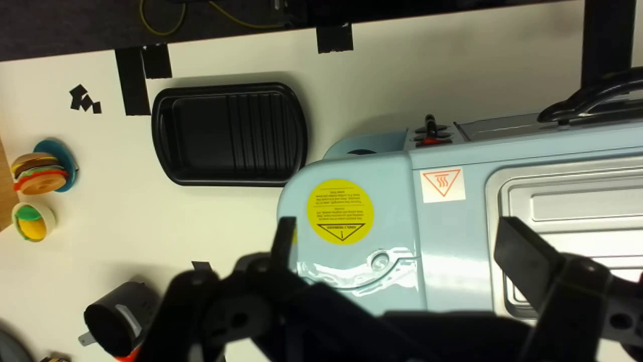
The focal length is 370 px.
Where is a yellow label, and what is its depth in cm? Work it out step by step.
Pixel: (340, 205)
Opposite edges: (307, 212), (373, 212)
Span in the image = 373 - 307 = 66 px
Actual span ≈ 6.4 cm
Distance from the camera = focal length * actual span / span in the image = 370 * 6.4 / 66 = 35.9 cm
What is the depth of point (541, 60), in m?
0.449
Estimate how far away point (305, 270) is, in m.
0.377
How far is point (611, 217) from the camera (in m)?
0.296
